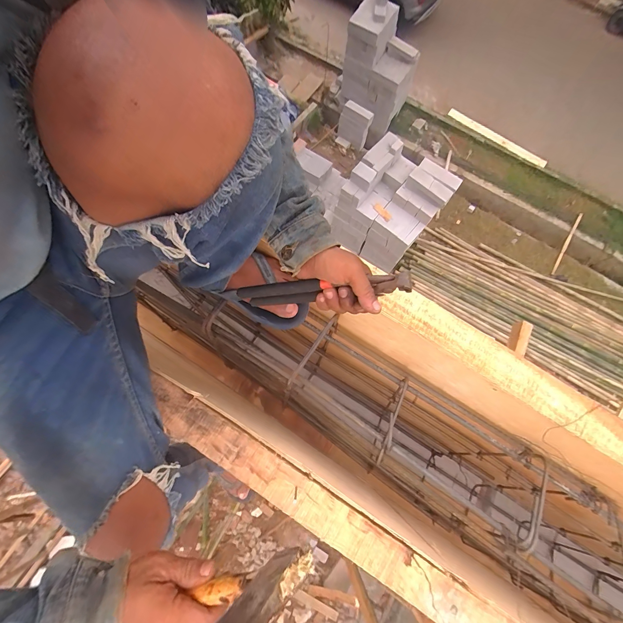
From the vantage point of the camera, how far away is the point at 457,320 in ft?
1.525

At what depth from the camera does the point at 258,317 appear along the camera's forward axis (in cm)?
48.6

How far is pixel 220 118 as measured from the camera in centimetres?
15.1

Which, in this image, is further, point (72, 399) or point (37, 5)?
point (72, 399)

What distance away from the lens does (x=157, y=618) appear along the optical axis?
0.257 metres

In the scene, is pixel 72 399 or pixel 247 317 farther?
pixel 247 317

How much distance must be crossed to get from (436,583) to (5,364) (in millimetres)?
588

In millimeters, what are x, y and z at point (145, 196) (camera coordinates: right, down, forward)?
(-92, -63, 168)

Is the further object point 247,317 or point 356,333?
point 247,317

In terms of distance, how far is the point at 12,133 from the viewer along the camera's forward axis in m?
0.187

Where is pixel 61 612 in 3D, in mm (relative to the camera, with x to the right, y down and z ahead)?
(-205, 247, 251)

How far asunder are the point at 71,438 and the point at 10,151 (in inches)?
12.10

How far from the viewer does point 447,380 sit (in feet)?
1.699

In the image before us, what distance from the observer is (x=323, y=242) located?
13.30 inches

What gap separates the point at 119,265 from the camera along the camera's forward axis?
34.2cm

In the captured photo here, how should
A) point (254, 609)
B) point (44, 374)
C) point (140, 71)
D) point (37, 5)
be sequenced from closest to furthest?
point (140, 71) → point (37, 5) → point (254, 609) → point (44, 374)

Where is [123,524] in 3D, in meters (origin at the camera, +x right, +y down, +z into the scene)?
(-0.236, 0.269, 0.386)

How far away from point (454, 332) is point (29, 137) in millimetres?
490

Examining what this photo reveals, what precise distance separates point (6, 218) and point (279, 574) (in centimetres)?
32.3

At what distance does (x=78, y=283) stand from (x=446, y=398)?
1.905 ft

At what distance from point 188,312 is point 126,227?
38.4 centimetres

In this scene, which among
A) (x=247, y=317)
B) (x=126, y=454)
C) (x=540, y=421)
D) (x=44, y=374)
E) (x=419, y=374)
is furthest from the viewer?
(x=247, y=317)

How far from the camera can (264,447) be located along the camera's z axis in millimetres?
448
